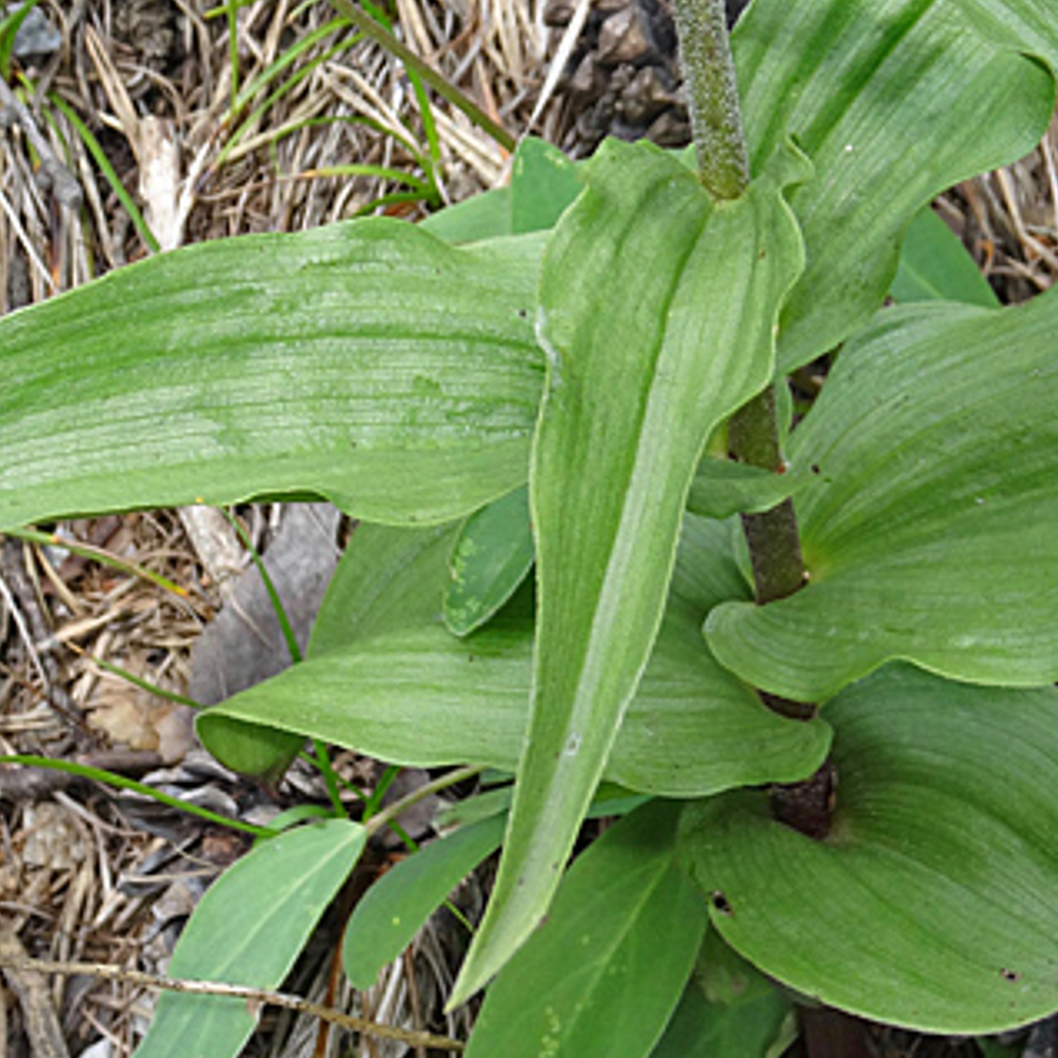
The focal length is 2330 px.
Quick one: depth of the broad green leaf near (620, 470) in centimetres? 27.0 centimeters
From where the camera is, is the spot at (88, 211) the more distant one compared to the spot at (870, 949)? Yes
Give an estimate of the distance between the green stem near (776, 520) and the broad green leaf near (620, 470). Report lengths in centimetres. 7.3 centimeters
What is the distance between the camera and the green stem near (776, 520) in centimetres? 33.9 centimeters
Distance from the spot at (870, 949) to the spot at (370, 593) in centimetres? 10.2 centimeters
